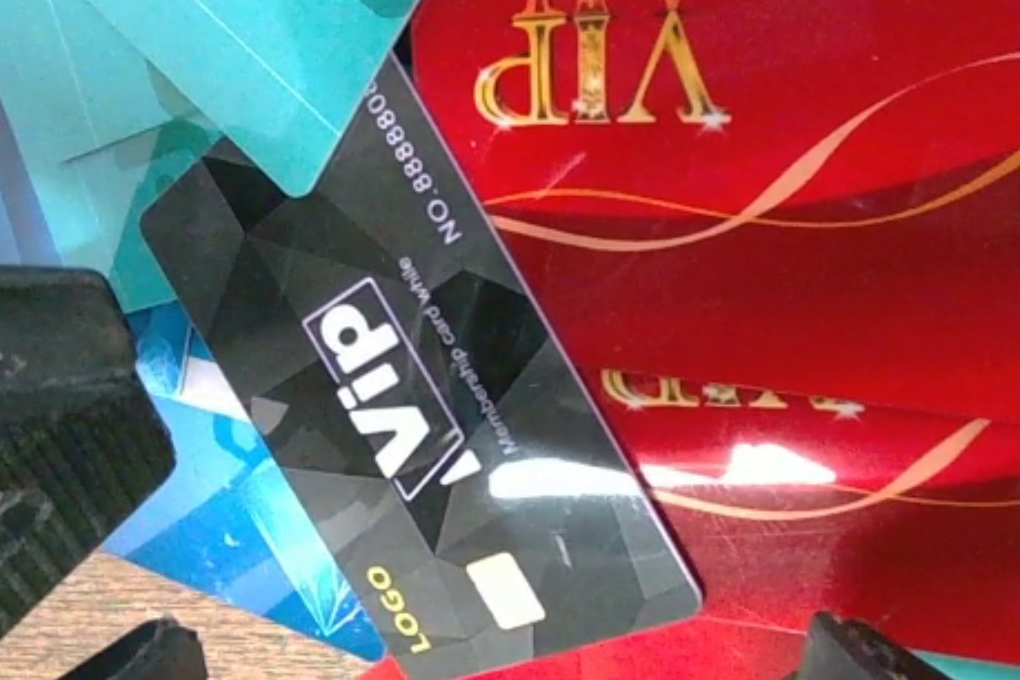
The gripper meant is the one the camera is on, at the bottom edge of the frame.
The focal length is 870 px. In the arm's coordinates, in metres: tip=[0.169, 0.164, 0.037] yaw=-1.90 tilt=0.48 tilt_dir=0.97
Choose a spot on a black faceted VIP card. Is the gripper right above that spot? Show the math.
Black faceted VIP card: at (427, 425)
Spot straight below the gripper: (588, 564)
Offset right in the picture ≈ -0.024 m
Offset up in the picture ≈ 0.016 m
Picture right, in the arm's axes = (cos(yaw), sin(yaw)) = (cos(-1.90), sin(-1.90)) = (-0.323, -0.946)
Picture up, in the arm's axes = (-sin(yaw), cos(yaw)) = (0.946, -0.323)
Move = offset right × picture right + offset up × picture up = -0.024 × (-0.323, -0.946) + 0.016 × (0.946, -0.323) = (0.023, 0.018) m
Target = tip + move = (0.169, 0.164) + (0.023, 0.018) = (0.192, 0.182) m
Length of the move = √(0.023² + 0.018²) = 0.029 m
Lined up (within 0.02 m)? 0.029 ≥ 0.02, so no
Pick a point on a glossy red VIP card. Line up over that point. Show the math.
Glossy red VIP card: at (825, 116)
Spot straight below the gripper: (588, 564)
Offset right in the picture ≈ 0.024 m
Offset up in the picture ≈ 0.058 m
Picture right, in the arm's axes = (cos(yaw), sin(yaw)) = (cos(-1.90), sin(-1.90)) = (-0.323, -0.946)
Picture up, in the arm's axes = (-sin(yaw), cos(yaw)) = (0.946, -0.323)
Move = offset right × picture right + offset up × picture up = 0.024 × (-0.323, -0.946) + 0.058 × (0.946, -0.323) = (0.047, -0.041) m
Target = tip + move = (0.169, 0.164) + (0.047, -0.041) = (0.216, 0.123) m
Length of the move = √(0.047² + (-0.041)²) = 0.062 m
Lined up before the move (within 0.02 m)? 0.062 ≥ 0.02, so no
